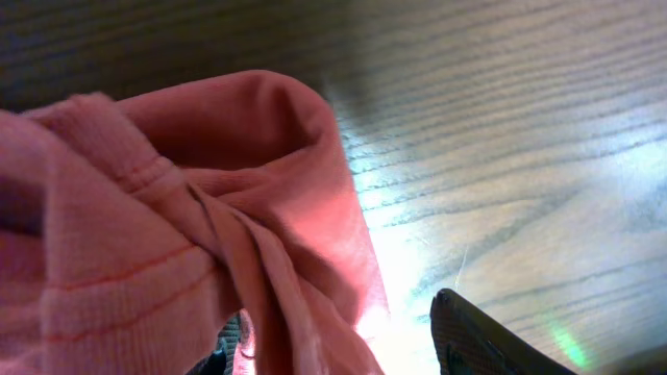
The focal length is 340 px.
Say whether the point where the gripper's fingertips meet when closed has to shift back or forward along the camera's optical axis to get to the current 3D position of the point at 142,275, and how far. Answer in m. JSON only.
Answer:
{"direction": "back", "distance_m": 0.029}

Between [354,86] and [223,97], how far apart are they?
0.140 feet

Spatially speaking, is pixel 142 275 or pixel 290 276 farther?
pixel 290 276

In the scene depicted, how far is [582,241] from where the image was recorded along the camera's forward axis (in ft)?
0.570

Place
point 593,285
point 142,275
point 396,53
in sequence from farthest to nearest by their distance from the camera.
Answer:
point 593,285 → point 396,53 → point 142,275

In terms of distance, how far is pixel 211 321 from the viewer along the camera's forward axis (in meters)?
0.075

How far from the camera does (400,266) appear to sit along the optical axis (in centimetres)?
15.5

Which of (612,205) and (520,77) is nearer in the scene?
(520,77)

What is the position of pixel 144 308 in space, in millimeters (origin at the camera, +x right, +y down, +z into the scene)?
(-36, 23, 64)

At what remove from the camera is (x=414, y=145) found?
128 millimetres

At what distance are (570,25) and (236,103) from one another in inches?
4.69

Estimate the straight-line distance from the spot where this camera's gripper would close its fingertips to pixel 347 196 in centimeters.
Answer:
3.6

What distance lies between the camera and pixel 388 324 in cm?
17.1

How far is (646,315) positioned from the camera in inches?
8.69

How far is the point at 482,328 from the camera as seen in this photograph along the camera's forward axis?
0.069 metres

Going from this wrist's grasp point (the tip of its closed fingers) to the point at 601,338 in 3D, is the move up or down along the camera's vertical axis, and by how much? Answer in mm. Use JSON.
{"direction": "down", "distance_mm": 66}

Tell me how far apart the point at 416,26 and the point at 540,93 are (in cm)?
5.9

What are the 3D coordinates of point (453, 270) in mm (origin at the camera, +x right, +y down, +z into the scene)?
(57, 40, 164)

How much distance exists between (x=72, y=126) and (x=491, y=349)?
99 mm

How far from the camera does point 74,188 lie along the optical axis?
0.227 feet

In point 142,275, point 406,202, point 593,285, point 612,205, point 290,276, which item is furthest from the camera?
point 593,285

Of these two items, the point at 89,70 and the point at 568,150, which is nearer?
the point at 89,70

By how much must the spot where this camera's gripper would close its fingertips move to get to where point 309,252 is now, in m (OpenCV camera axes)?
(-0.008, -0.013, 0.014)

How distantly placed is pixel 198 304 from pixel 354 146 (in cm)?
7.4

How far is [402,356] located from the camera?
0.187 m

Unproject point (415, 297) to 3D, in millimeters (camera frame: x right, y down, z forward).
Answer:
(39, 54, 167)
